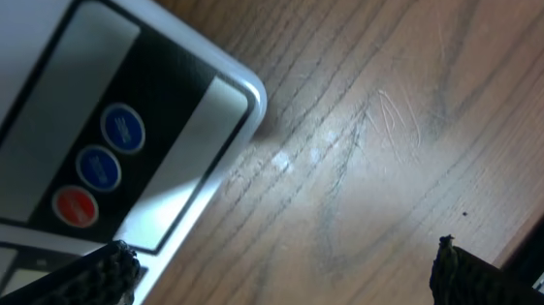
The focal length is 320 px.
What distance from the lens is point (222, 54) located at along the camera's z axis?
97mm

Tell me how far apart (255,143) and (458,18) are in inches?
4.31

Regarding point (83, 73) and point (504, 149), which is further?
point (504, 149)

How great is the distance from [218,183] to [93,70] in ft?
0.174

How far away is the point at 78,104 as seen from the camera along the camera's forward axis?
0.280 feet

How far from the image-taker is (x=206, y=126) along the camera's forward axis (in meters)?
0.103

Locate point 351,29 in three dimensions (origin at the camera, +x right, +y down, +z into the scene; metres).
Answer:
(0.032, -0.050, 0.125)

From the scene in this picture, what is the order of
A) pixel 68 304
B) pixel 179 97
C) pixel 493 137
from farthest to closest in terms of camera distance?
pixel 493 137 → pixel 179 97 → pixel 68 304

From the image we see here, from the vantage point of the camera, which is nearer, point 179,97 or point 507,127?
point 179,97

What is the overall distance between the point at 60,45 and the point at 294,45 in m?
0.075

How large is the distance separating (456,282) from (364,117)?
0.079m

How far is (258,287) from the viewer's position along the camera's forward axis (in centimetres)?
16.0

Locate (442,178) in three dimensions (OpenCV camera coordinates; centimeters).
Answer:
(9.8, 1.5, 17.6)

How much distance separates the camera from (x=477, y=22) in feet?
0.473

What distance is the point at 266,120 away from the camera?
0.128 metres

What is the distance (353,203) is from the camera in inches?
6.32

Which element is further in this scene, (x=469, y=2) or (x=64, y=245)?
(x=469, y=2)

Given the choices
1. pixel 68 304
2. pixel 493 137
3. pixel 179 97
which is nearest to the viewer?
pixel 68 304

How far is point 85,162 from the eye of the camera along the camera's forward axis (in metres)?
0.092

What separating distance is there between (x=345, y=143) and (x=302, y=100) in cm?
3.2

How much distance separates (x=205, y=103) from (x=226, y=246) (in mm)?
73

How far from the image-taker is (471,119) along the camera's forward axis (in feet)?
0.547

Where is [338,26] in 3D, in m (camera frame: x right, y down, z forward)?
(0.027, -0.050, 0.123)
